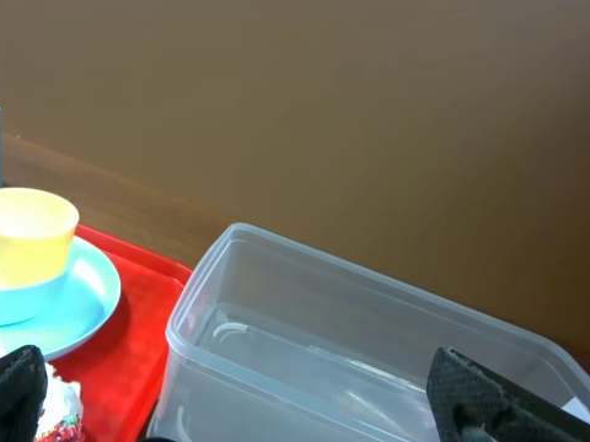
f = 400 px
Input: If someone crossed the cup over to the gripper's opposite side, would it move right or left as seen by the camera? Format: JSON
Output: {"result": "right"}
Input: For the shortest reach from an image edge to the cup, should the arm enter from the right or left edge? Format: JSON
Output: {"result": "left"}
